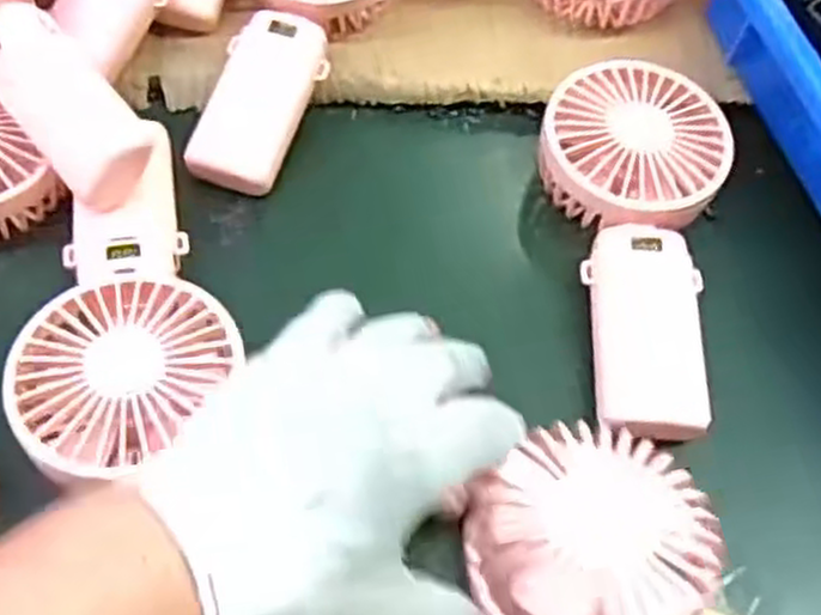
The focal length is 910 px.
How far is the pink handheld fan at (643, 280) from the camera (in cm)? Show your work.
Edge pixels: (643, 61), (612, 427)
True size ≈ 16.7 cm
Apparent size = sqrt((643 - 612)^2 + (427 - 61)^2) = 367 px
Distance from the camera = focal length * true size / apparent size = 910 * 16.7 / 367 = 41.4 cm
